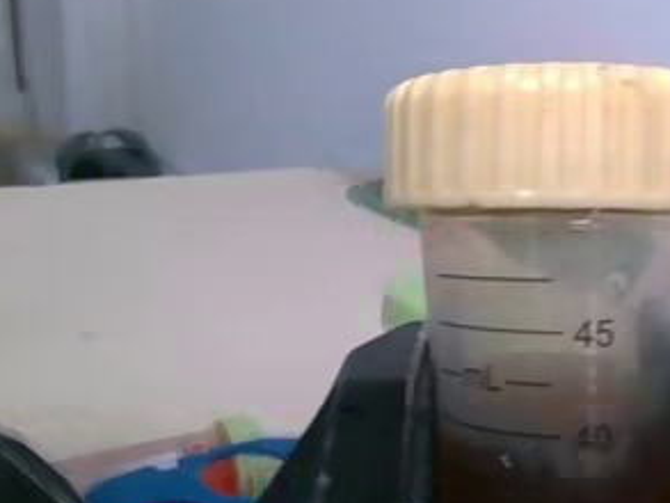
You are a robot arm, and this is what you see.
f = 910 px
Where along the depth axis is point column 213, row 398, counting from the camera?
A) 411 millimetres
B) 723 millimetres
A
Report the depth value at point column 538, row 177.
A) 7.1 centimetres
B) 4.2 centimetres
A
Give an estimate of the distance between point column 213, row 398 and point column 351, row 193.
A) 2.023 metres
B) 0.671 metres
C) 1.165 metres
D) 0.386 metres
D
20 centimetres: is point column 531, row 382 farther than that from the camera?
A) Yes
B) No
B
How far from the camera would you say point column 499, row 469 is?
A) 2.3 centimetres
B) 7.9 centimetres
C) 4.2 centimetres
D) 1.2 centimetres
B
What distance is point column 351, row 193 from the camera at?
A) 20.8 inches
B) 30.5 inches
B
